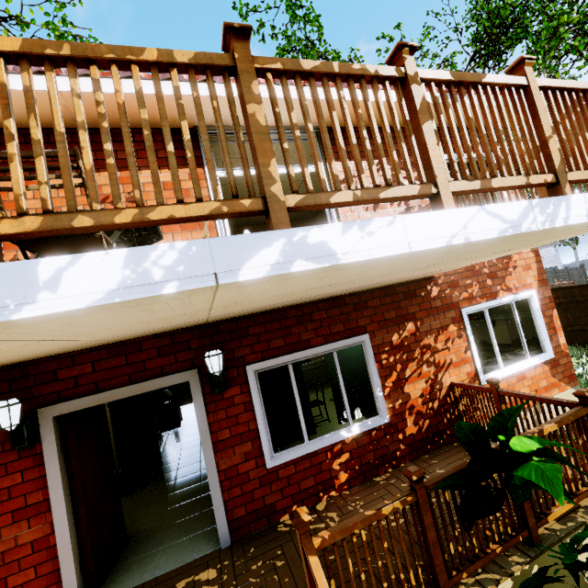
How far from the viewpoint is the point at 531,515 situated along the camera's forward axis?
281 centimetres

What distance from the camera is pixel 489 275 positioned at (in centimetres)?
573

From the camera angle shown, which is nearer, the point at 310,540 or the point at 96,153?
the point at 310,540

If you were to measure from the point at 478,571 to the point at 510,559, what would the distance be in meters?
0.33

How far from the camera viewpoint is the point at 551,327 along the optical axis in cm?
603

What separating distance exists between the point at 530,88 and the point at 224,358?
13.3 feet

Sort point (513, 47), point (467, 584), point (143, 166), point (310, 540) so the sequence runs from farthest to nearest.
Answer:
point (513, 47) → point (143, 166) → point (467, 584) → point (310, 540)

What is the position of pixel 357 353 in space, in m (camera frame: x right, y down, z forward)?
(1.05, 0.97, 4.82)

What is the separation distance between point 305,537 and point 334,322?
9.38ft

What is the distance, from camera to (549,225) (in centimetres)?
190

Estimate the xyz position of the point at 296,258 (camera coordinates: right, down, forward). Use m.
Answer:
(0.01, -0.16, 1.34)

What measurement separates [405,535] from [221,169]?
5.27m

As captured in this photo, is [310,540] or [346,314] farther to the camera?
[346,314]

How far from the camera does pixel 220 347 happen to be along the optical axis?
13.3 ft

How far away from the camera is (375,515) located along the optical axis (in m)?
2.37

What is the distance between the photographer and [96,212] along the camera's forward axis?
3.88 feet

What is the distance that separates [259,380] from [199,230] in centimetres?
234

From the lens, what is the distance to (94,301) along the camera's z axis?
3.55 feet

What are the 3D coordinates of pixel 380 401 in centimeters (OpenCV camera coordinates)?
(137, 169, 463)

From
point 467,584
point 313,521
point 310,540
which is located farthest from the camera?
point 313,521

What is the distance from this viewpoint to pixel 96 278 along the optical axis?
109 centimetres

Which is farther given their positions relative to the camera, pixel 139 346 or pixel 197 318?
pixel 139 346

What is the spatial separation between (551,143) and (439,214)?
132 centimetres
